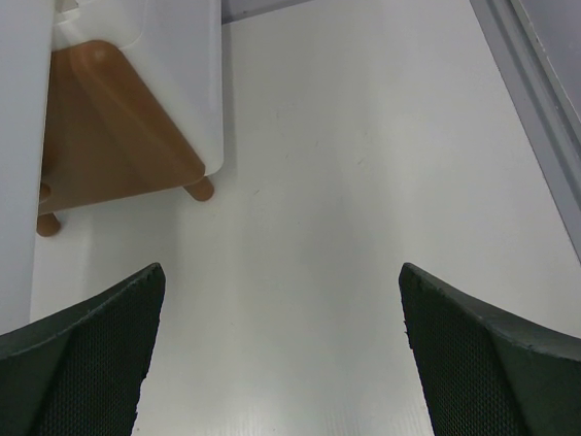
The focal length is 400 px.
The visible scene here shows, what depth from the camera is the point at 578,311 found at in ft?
1.298

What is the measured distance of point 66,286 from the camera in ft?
1.731

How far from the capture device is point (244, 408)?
0.426 metres

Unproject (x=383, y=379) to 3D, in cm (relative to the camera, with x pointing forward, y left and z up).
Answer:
(40.9, -9.4, -16.4)

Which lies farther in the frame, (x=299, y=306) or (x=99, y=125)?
(x=299, y=306)

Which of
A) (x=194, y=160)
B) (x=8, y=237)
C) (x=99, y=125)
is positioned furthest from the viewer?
(x=194, y=160)

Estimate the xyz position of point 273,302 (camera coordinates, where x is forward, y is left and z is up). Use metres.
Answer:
(0.463, 0.020, -0.097)

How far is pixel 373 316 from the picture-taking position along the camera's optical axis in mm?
434

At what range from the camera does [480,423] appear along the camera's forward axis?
3.46 inches

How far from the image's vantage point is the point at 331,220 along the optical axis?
48.7cm

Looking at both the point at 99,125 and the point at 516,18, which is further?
the point at 516,18

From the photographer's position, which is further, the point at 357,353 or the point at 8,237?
the point at 357,353

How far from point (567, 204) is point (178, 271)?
45.7 cm

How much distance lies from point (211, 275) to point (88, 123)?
0.757 feet

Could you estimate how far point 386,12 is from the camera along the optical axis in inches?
23.32

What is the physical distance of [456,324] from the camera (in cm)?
9.8

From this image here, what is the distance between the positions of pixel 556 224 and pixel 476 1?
1.162 feet

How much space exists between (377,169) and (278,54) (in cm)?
25.0

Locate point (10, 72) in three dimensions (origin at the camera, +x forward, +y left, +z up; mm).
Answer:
(228, 162, 84)

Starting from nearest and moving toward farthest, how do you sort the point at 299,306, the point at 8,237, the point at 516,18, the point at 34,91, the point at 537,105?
the point at 8,237 → the point at 34,91 → the point at 299,306 → the point at 537,105 → the point at 516,18

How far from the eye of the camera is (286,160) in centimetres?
53.2

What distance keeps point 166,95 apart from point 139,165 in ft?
0.281

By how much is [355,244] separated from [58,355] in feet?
1.339
